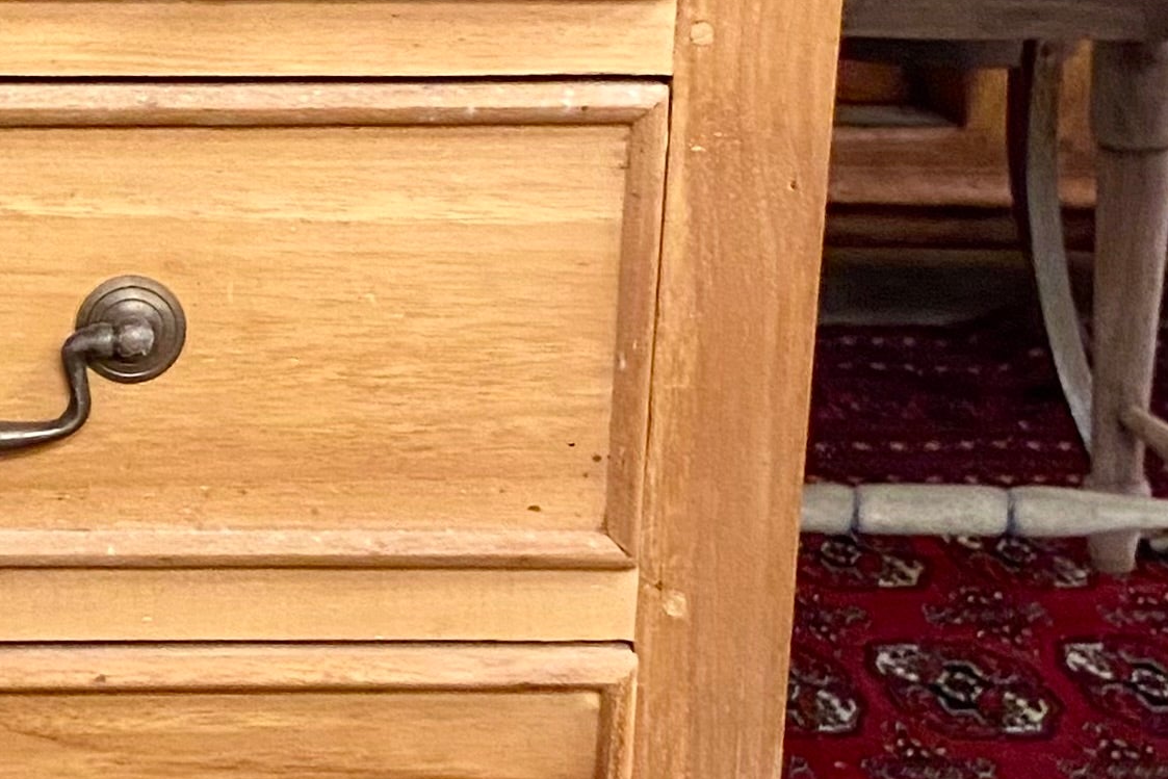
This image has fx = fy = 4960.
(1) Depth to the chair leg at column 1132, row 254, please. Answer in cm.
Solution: 288.7 cm.
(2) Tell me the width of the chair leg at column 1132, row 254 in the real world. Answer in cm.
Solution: 4.1 cm.
